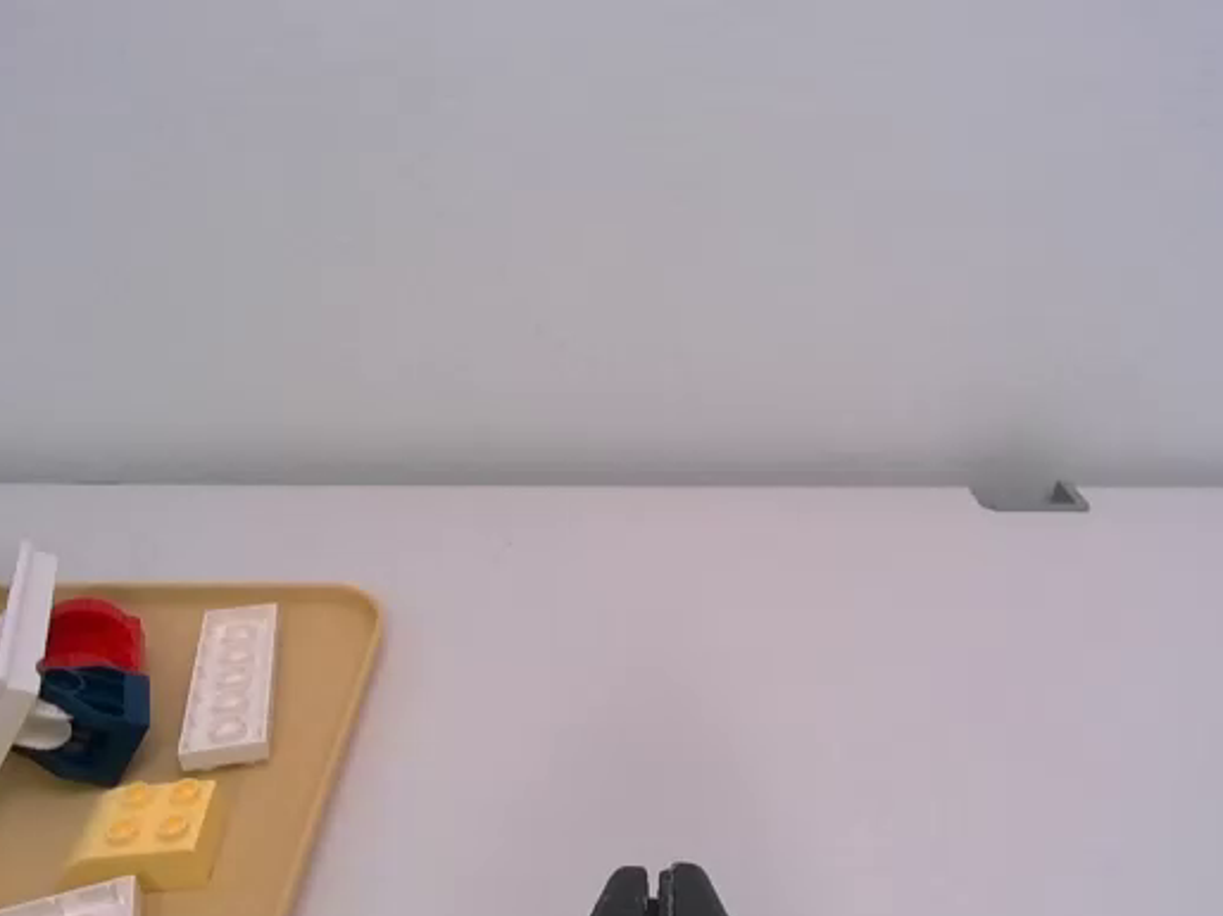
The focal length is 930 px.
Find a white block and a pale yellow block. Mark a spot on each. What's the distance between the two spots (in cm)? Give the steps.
White block: pixel (227, 724), depth ≈ 37.0 cm
Pale yellow block: pixel (158, 833), depth ≈ 30.5 cm
Difference in the image plane ≈ 2.7 cm
Depth difference = 37.0 - 30.5 = 6.5 cm
Straight-line distance = √(difference in the image plane² + depth difference²) = √(2.7² + 6.5²) = 7.0 cm
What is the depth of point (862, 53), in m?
0.470
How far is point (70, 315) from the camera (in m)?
0.525
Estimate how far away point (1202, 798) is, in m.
0.359
